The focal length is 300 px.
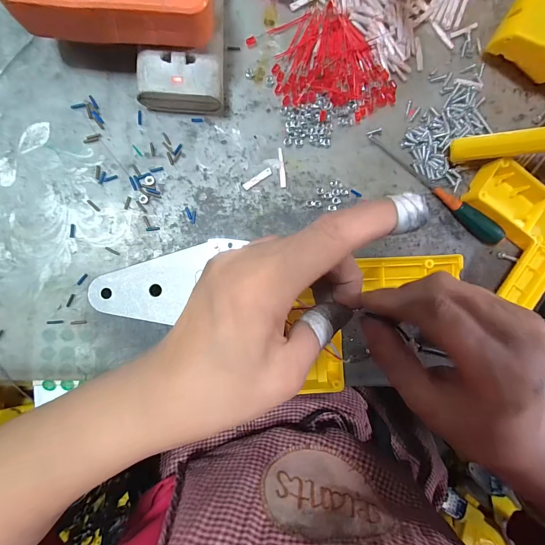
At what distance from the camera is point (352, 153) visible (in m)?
0.268

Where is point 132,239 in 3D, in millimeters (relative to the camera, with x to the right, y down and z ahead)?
(-110, -26, 239)

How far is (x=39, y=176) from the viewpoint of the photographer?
0.758 ft

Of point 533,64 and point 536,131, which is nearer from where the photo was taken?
point 536,131

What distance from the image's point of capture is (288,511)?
0.218 meters

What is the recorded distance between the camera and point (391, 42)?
0.268 m

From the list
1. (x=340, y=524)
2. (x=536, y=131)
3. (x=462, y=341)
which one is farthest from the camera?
(x=536, y=131)

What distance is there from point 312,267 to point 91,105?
0.236 meters

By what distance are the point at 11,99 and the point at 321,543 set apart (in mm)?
381

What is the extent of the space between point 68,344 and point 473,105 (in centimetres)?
40.6

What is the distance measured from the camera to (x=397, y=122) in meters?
0.273

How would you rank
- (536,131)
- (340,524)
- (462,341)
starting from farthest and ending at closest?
1. (536,131)
2. (340,524)
3. (462,341)

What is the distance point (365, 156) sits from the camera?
27.0 cm

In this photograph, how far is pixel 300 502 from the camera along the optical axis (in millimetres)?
228

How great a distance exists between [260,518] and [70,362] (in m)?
0.181

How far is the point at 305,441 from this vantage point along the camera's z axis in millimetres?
275

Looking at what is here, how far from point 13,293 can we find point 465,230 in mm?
379

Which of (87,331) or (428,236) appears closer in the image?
(87,331)

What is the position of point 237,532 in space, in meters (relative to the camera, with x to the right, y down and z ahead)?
(-0.023, 0.170, 0.197)

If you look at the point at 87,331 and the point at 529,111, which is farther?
the point at 529,111

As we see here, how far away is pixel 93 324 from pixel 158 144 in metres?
0.151

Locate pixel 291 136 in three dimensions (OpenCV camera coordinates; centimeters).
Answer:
(1.6, -11.6, 25.8)

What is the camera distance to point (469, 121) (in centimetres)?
28.2
